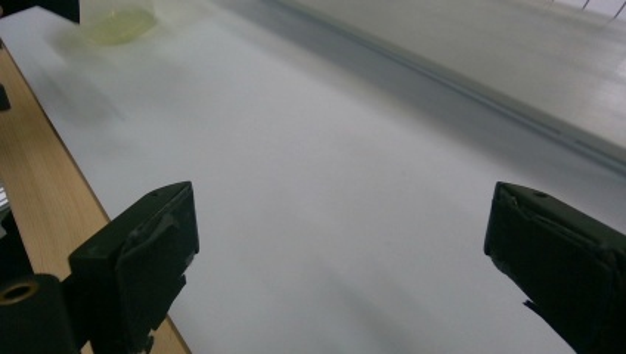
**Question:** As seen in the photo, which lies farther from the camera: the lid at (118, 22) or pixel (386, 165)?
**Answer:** lid at (118, 22)

